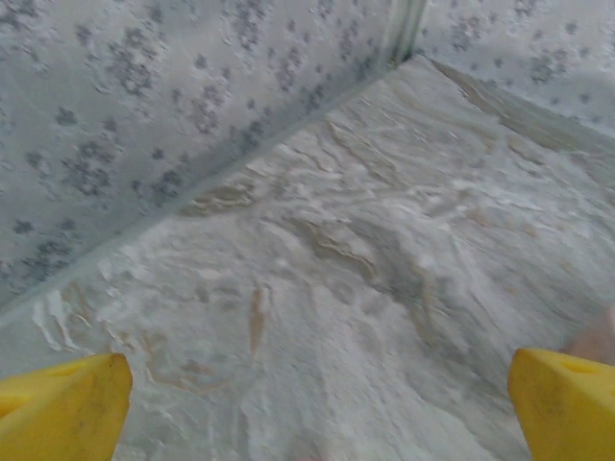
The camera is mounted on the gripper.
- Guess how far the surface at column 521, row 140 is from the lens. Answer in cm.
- about 40.6 centimeters
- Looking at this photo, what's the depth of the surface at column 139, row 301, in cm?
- about 24.6 centimeters
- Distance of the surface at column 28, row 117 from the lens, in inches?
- about 9.6 inches
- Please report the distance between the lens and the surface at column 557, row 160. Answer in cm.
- about 39.0 centimeters
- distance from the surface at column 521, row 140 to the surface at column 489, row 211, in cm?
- about 13.1 centimeters
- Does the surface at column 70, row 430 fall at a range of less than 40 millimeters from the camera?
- nope
